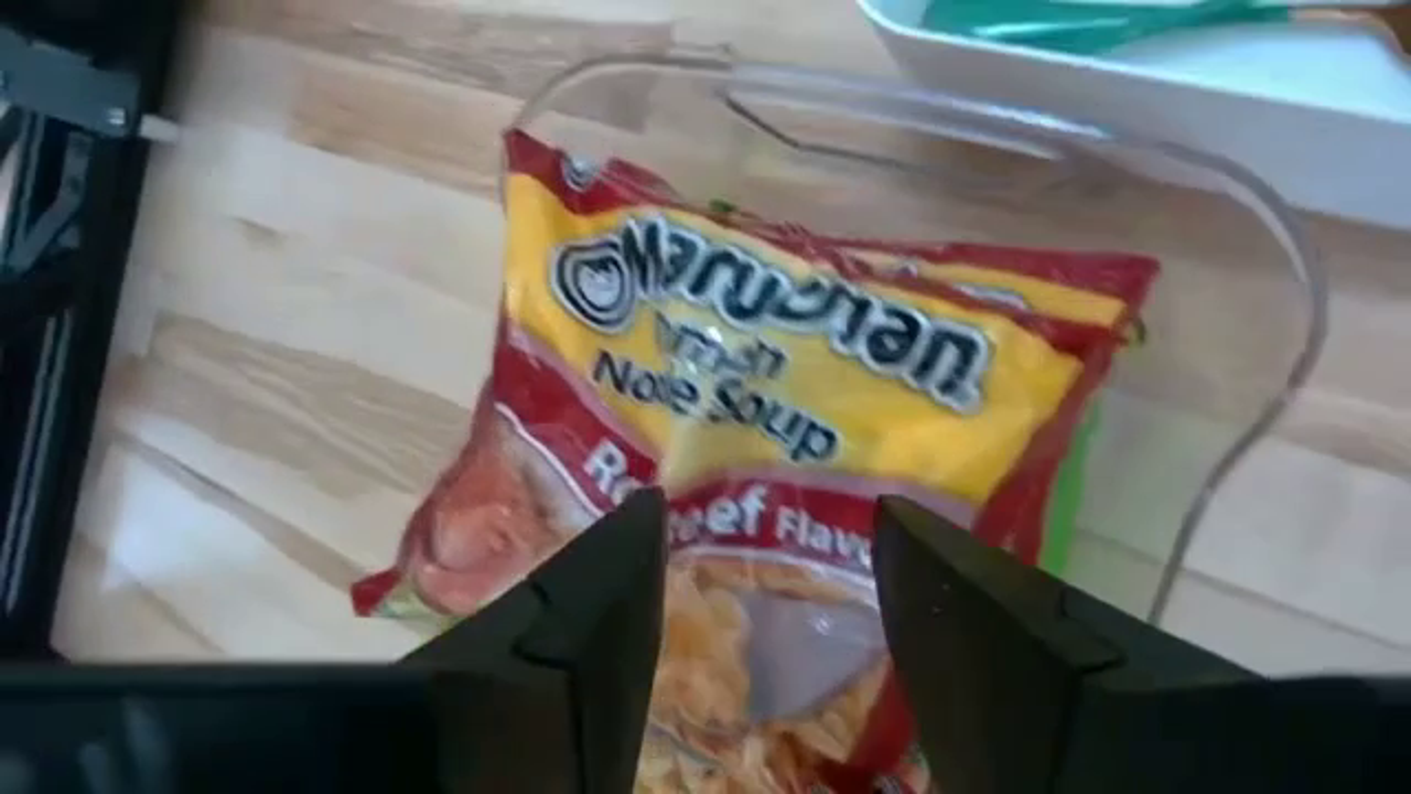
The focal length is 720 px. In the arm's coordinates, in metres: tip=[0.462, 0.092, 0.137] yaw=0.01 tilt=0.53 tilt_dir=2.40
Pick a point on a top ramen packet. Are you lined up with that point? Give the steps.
Top ramen packet: at (770, 455)
Where the gripper would land: (809, 504)
Gap right in the image ≈ -0.006 m
Gap up in the image ≈ 0.009 m
Image right, in the arm's axes = (cos(yaw), sin(yaw)) = (cos(0.01), sin(0.01)) = (1.000, 0.010)
Image up, in the arm's axes = (-sin(yaw), cos(yaw)) = (-0.010, 1.000)
Move = gap right × image right + gap up × image up = -0.006 × (1.000, 0.010) + 0.009 × (-0.010, 1.000) = (-0.006, 0.009) m
New position = tip + move = (0.462, 0.092) + (-0.006, 0.009) = (0.456, 0.101) m
Length of the move = √((-0.006)² + 0.009²) = 0.011 m
Lined up (within 0.02 m)? 0.011 < 0.02, so yes
